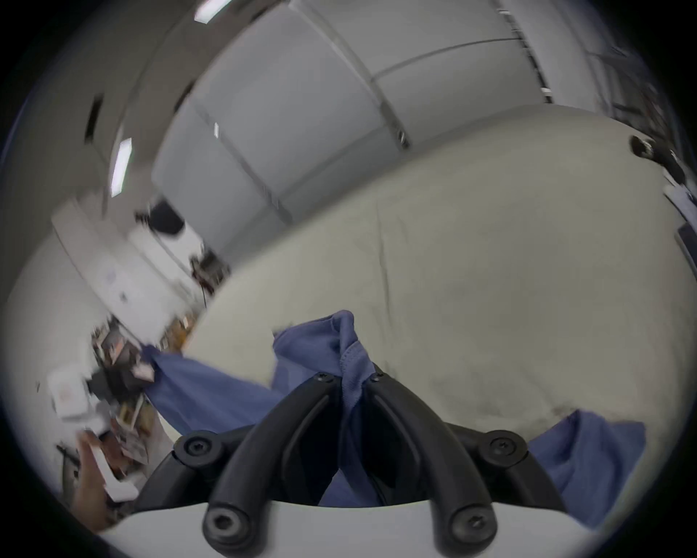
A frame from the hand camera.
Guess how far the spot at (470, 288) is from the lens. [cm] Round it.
The camera is 19 cm from the spot at (470, 288).
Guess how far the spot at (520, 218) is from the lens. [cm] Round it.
The camera is 19 cm from the spot at (520, 218).
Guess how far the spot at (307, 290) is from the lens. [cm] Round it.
The camera is 41 cm from the spot at (307, 290).
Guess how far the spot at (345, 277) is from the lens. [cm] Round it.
The camera is 35 cm from the spot at (345, 277).
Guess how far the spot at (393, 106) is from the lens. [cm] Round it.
The camera is 93 cm from the spot at (393, 106).
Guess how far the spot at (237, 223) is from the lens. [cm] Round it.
The camera is 158 cm from the spot at (237, 223).
